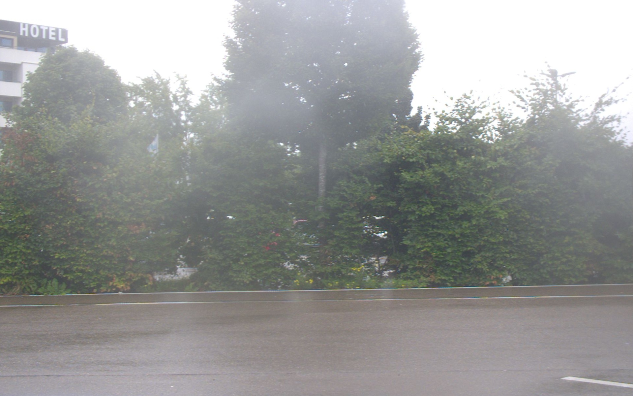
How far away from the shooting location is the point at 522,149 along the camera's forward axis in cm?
1756

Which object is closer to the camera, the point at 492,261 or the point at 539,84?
the point at 492,261

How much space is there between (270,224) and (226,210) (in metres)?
0.73

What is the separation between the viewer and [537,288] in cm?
1720

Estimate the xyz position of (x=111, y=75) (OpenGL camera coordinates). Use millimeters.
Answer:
(-11124, 6434, -61922)

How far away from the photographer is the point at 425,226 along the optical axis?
57.1 ft

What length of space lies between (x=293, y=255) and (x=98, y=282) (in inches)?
125

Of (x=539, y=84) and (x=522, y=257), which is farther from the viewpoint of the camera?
(x=539, y=84)

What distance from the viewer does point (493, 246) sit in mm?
17363

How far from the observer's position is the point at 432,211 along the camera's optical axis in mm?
17295

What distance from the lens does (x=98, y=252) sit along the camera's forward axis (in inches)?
688

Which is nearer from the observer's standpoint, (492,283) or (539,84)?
(492,283)

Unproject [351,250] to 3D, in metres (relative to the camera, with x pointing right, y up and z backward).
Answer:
(0.58, -0.87, -17.54)

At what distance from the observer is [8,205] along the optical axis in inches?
689

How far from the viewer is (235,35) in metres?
17.8

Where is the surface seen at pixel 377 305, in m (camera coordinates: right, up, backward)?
(0.82, -1.44, -14.67)

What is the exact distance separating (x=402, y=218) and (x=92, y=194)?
16.0ft

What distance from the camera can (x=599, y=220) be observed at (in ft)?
56.5

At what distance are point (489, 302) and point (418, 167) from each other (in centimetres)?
356

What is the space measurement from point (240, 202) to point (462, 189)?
11.3 ft

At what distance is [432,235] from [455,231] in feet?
1.14
